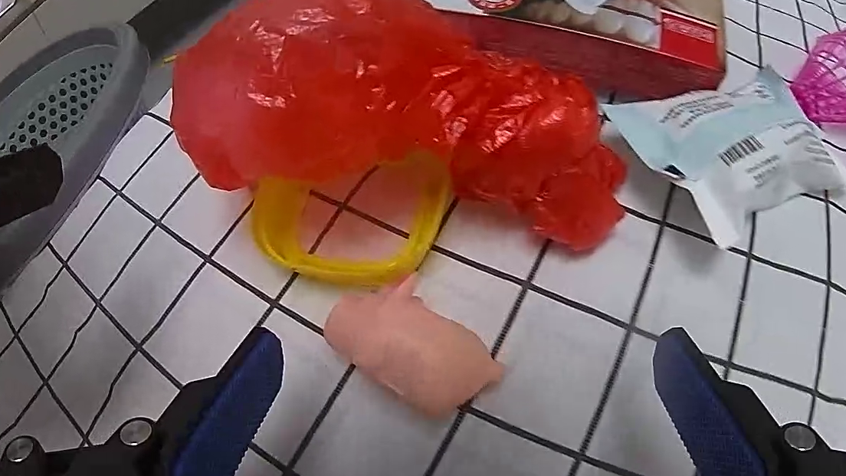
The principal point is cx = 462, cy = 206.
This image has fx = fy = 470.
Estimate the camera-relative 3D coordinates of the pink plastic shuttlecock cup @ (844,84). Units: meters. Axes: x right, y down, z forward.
(0.198, -0.069, 0.181)
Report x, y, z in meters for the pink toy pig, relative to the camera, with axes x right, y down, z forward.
(-0.014, 0.036, 0.120)
